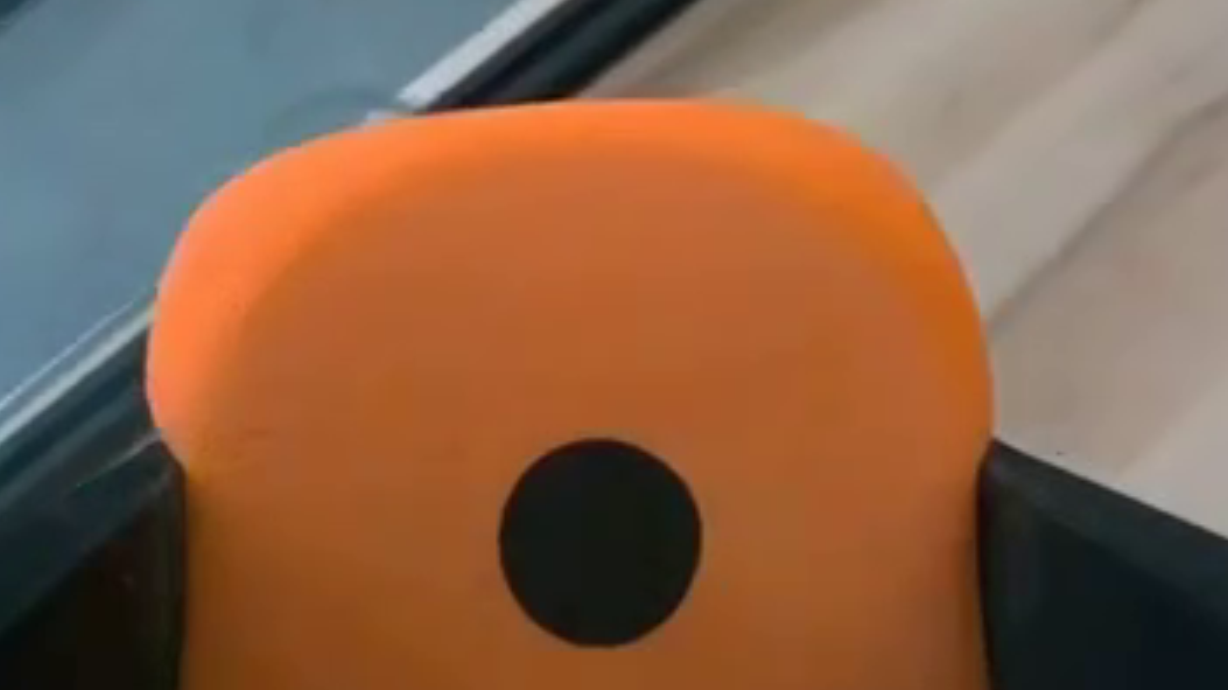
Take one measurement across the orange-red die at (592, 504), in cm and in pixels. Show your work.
Real size: about 6.7 cm
Endpoints: (189, 512), (969, 498)
Size in the image = sqrt((969 - 189)^2 + (512 - 498)^2) = 780 px
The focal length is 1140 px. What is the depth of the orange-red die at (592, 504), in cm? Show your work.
Depth = focal length * real size / size in the image = 1140 * 6.7 / 780 = 9.8 cm
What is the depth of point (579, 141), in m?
0.099
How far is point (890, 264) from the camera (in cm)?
9.8
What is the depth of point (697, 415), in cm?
9.6
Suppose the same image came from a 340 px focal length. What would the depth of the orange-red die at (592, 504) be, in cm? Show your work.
Depth = focal length * real size / size in the image = 340 * 6.7 / 780 = 2.9 cm
